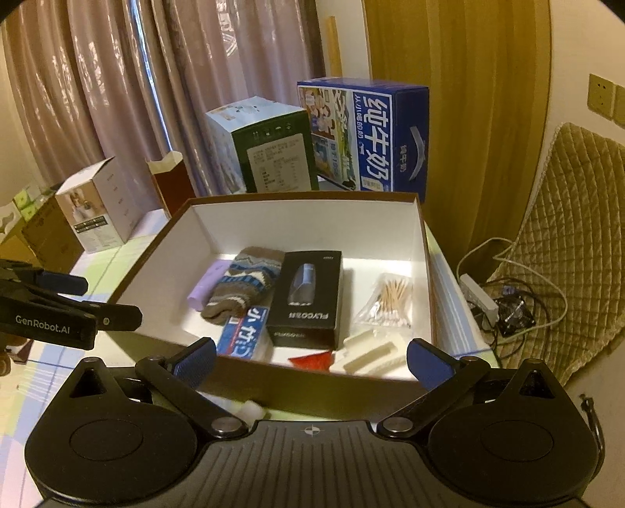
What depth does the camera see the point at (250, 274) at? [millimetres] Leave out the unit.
394
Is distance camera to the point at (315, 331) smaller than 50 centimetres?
Yep
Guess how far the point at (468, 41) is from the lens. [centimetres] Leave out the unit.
40.6
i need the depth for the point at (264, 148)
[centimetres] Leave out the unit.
41.2
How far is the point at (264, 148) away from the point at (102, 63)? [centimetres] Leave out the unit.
136.6
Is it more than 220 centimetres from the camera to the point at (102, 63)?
Nope
